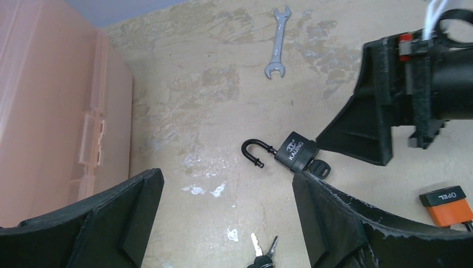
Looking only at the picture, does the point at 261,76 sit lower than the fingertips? no
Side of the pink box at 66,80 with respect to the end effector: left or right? left
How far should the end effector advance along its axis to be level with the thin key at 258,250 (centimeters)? 2
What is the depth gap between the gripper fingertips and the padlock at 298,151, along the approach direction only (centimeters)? 14
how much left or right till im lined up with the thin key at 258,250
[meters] right: 0.03
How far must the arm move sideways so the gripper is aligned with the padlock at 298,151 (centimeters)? right: 9
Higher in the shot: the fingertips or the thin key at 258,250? the fingertips
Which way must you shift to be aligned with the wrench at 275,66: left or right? right
